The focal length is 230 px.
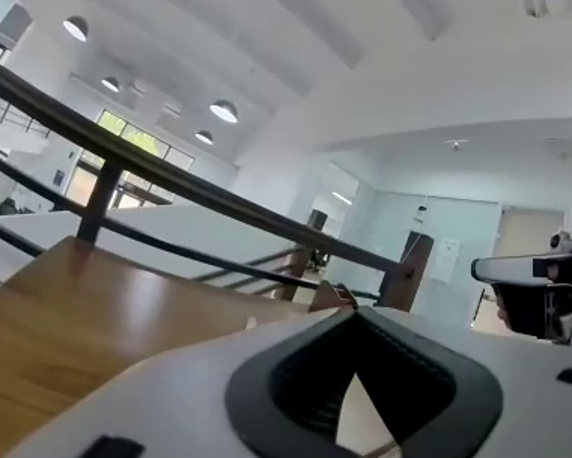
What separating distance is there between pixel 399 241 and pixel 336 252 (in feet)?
10.48

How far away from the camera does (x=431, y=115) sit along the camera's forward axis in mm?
1536

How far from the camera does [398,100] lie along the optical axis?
1.95m

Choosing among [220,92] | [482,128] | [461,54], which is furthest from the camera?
[220,92]

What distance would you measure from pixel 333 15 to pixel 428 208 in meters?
3.43

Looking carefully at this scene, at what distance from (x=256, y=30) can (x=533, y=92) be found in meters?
4.12

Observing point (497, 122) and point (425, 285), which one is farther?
point (425, 285)

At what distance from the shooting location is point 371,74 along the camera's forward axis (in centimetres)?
253.0

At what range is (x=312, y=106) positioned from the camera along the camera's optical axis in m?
3.74

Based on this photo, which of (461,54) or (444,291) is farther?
(444,291)

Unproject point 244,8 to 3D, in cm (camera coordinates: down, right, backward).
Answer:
(-340.6, -91.3, -274.3)

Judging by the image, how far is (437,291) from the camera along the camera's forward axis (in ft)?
9.48

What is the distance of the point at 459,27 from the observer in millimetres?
1392

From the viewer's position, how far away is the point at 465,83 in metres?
1.27

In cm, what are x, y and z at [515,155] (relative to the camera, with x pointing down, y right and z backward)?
(-100.6, 333.4, -214.2)

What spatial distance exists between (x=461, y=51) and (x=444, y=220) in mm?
2531

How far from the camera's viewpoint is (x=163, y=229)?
2.20 meters

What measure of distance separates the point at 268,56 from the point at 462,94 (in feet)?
12.28

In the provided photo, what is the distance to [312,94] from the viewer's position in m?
3.97

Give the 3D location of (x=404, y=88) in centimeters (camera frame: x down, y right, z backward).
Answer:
(-151.6, 120.2, -191.5)

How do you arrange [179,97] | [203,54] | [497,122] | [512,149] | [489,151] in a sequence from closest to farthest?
[497,122] < [512,149] < [489,151] < [203,54] < [179,97]

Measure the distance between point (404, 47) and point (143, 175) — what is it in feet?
10.65

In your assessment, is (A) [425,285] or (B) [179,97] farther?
(B) [179,97]
